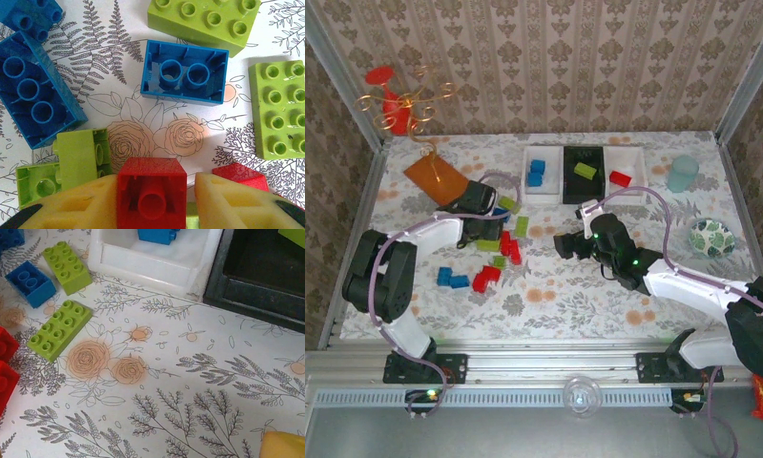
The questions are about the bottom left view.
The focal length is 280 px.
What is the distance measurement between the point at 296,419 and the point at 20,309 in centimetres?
28.0

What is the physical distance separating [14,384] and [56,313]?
78 mm

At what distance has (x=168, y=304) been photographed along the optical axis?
284 mm

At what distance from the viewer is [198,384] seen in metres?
0.238

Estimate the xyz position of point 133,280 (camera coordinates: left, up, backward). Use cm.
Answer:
(1.8, 6.0, -26.7)

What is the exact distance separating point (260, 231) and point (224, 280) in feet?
0.424

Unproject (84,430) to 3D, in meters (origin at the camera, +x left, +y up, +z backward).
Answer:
(0.055, -0.070, -0.225)

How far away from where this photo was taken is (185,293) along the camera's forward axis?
250 mm

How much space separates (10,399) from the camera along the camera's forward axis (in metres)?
0.243

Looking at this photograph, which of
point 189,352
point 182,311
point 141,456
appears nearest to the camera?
point 141,456

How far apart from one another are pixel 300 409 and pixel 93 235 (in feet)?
0.766

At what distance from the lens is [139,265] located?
261mm

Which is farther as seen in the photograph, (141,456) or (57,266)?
(57,266)

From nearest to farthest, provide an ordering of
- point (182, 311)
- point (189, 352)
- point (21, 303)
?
point (189, 352) → point (182, 311) → point (21, 303)

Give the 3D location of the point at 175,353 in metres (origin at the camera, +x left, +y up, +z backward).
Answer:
(-0.020, -0.009, -0.255)

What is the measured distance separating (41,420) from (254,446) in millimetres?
169

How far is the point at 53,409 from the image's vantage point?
0.235m

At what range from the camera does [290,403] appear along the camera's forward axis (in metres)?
0.225

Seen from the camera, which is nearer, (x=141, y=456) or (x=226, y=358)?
(x=141, y=456)

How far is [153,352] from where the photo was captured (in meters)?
0.257

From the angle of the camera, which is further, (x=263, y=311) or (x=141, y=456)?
(x=263, y=311)

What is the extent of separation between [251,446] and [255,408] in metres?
0.030

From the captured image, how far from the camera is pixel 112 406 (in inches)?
9.20
